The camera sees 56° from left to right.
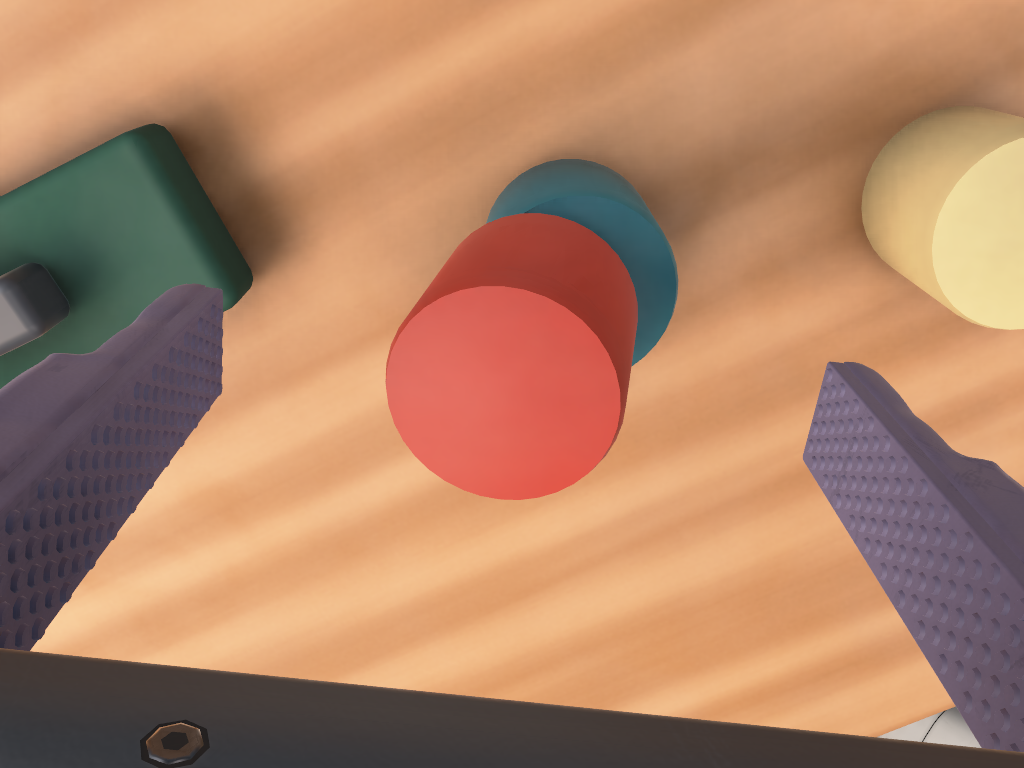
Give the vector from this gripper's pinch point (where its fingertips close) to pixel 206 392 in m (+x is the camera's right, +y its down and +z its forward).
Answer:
(-0.065, 0.003, -0.012)

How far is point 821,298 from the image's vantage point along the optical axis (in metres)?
0.30

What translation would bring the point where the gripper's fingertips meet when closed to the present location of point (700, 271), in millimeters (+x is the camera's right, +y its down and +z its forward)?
(56, -33, 87)

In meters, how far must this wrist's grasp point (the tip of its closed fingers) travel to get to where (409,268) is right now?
0.10

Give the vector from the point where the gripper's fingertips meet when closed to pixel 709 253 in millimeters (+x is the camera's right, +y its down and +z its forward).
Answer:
(58, -38, 85)

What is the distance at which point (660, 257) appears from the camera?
242 mm

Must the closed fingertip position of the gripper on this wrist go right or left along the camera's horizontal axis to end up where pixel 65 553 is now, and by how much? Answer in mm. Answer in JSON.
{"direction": "left", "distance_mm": 65}

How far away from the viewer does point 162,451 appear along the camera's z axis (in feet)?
0.57

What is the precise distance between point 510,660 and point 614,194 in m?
0.19

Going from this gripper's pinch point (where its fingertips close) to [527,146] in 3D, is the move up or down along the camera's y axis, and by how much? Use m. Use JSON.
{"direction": "up", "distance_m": 0.068}

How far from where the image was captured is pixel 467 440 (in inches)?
8.05

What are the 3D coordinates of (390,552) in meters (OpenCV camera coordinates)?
(-0.042, 0.059, 0.334)

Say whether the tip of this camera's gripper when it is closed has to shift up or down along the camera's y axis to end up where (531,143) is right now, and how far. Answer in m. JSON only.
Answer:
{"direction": "up", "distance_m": 0.069}

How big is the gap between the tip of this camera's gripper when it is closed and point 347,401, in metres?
0.12

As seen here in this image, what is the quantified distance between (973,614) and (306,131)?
0.22m

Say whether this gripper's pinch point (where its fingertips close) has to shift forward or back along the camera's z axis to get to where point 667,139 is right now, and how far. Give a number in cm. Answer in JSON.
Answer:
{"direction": "forward", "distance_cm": 7.2}

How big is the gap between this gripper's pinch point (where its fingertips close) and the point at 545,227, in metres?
0.04

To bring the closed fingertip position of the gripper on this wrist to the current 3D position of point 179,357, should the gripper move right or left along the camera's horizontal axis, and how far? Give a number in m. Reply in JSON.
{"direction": "left", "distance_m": 0.063}

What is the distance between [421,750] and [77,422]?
0.09 meters

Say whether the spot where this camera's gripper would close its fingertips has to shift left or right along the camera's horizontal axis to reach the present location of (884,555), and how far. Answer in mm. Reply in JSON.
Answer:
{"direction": "right", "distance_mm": 63}
